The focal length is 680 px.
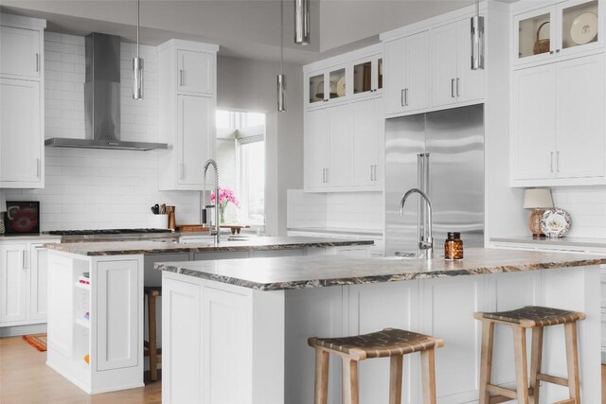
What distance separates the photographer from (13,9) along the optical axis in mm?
6172

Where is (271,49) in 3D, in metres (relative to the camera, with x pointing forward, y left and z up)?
(7.74, 0.36, 1.73)

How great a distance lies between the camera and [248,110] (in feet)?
27.0

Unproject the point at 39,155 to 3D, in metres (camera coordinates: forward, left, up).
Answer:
(6.47, 2.50, 0.44)

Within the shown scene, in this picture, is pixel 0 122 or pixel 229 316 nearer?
pixel 229 316

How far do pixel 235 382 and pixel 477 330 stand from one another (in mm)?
1535

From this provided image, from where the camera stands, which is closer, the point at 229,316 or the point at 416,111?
the point at 229,316

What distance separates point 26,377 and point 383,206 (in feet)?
14.2

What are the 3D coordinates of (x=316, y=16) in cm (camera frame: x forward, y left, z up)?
(799, -16, 217)

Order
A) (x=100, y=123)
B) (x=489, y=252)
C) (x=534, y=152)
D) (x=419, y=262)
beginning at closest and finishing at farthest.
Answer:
1. (x=419, y=262)
2. (x=489, y=252)
3. (x=534, y=152)
4. (x=100, y=123)

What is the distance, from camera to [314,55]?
26.3 feet

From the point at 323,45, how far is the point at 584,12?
322 cm

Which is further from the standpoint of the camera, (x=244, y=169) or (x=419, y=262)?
(x=244, y=169)

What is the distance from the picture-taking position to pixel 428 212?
3.67 metres

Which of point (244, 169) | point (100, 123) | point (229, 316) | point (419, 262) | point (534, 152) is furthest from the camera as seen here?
point (244, 169)

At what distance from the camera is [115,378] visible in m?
4.42

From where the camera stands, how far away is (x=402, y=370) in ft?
11.1

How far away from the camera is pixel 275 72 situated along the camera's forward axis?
27.6ft

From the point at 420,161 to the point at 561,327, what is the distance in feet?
4.16

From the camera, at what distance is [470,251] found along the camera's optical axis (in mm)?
4207

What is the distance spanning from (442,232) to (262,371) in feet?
12.8

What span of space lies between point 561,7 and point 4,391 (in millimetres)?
5032

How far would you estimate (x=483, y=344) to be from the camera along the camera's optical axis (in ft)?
11.7
